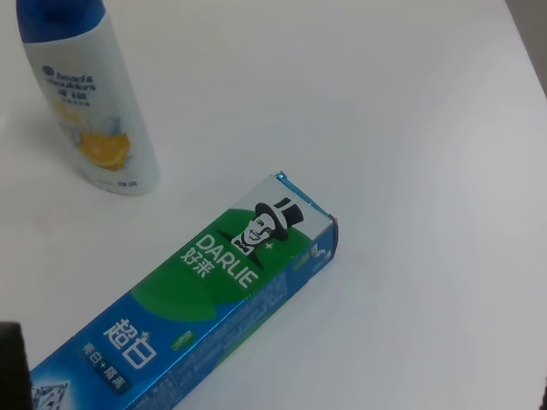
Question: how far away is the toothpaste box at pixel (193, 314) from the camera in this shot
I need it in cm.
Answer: 36.8 cm.

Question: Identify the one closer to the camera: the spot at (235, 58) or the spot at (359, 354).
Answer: The spot at (359, 354).

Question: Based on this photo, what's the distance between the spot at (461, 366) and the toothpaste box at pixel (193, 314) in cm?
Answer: 16.6 cm.

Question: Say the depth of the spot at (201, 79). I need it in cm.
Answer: 54.9 cm.

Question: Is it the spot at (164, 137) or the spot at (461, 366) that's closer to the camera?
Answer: The spot at (461, 366).

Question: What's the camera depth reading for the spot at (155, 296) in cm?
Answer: 37.6 cm.

